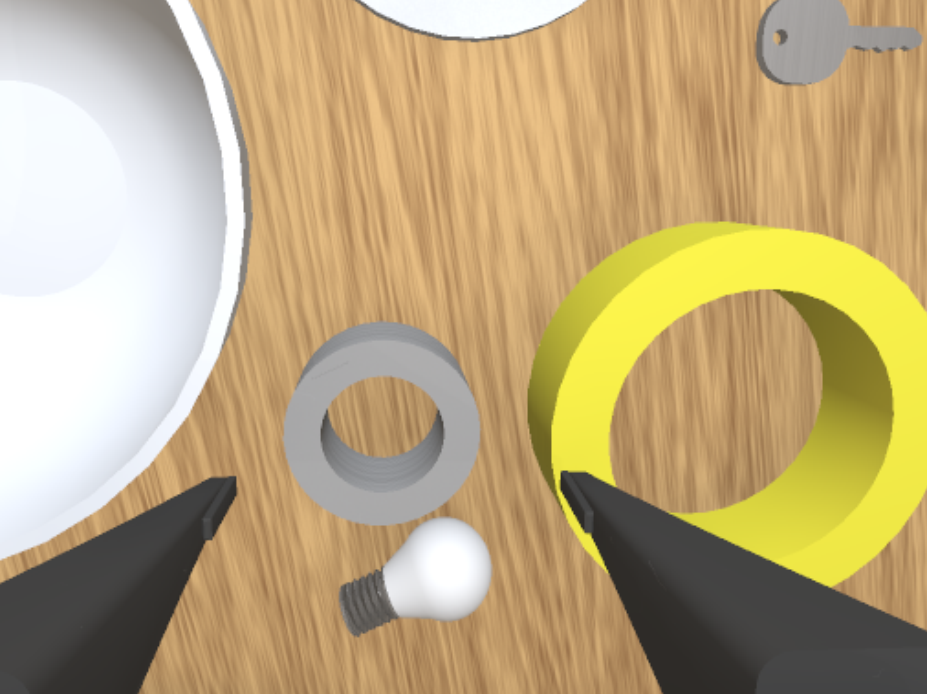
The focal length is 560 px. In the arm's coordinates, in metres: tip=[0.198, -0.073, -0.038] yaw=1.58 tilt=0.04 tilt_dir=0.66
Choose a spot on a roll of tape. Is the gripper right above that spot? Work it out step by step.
Roll of tape: pixel (389, 477)
Where the gripper would land: (397, 434)
Error right in the image ≈ -0.002 m
Error up in the image ≈ -0.007 m
Image right, in the arm's axes = (cos(yaw), sin(yaw)) = (cos(1.58), sin(1.58)) = (-0.009, 1.000)
Image up, in the arm's axes = (-sin(yaw), cos(yaw)) = (-1.000, -0.009)
Move = error right × image right + error up × image up = -0.002 × (-0.009, 1.000) + (-0.007) × (-1.000, -0.009) = (0.007, -0.002) m
Target = tip + move = (0.198, -0.073) + (0.007, -0.002) = (0.205, -0.075) m
Distance to move = √(0.007² + (-0.002)²) = 0.007 m
Lined up (within 0.02 m)? 0.007 < 0.02, so yes
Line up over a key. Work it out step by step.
Key: pixel (817, 37)
Where the gripper would land: (397, 434)
Error right in the image ≈ 0.114 m
Error up in the image ≈ 0.112 m
Image right, in the arm's axes = (cos(yaw), sin(yaw)) = (cos(1.58), sin(1.58)) = (-0.009, 1.000)
Image up, in the arm's axes = (-sin(yaw), cos(yaw)) = (-1.000, -0.009)
Move = error right × image right + error up × image up = 0.114 × (-0.009, 1.000) + 0.112 × (-1.000, -0.009) = (-0.113, 0.113) m
Target = tip + move = (0.198, -0.073) + (-0.113, 0.113) = (0.085, 0.040) m
Distance to move = √((-0.113)² + 0.113²) = 0.160 m
Lined up before the move (within 0.02 m)? 0.160 ≥ 0.02, so no
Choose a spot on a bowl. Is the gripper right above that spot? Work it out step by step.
Bowl: pixel (10, 200)
Where the gripper would land: (397, 434)
Error right in the image ≈ -0.100 m
Error up in the image ≈ 0.069 m
Image right, in the arm's axes = (cos(yaw), sin(yaw)) = (cos(1.58), sin(1.58)) = (-0.009, 1.000)
Image up, in the arm's axes = (-sin(yaw), cos(yaw)) = (-1.000, -0.009)
Move = error right × image right + error up × image up = -0.100 × (-0.009, 1.000) + 0.069 × (-1.000, -0.009) = (-0.068, -0.101) m
Target = tip + move = (0.198, -0.073) + (-0.068, -0.101) = (0.130, -0.174) m
Distance to move = √((-0.068)² + (-0.101)²) = 0.122 m
Lined up (within 0.02 m)? 0.122 ≥ 0.02, so no
